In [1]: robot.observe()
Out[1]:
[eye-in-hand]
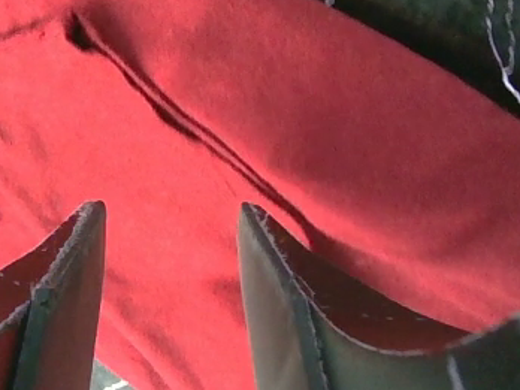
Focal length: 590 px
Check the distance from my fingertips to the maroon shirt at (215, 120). 29 millimetres.
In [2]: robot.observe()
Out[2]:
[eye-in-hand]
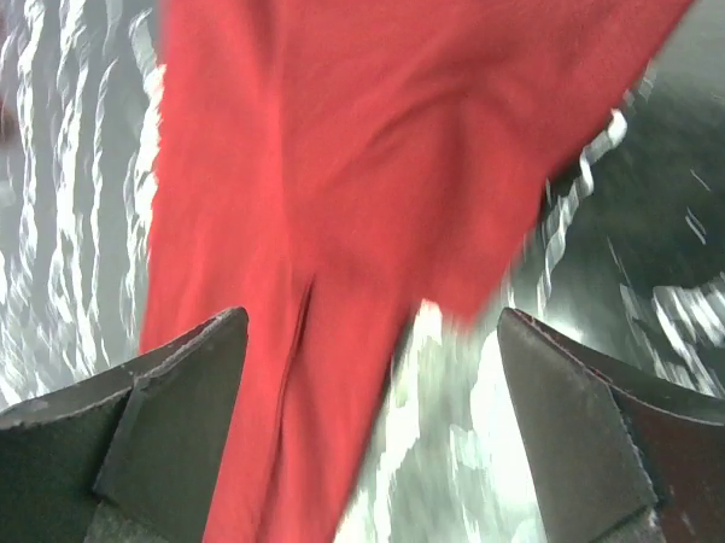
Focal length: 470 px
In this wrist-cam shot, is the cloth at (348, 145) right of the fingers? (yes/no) No.
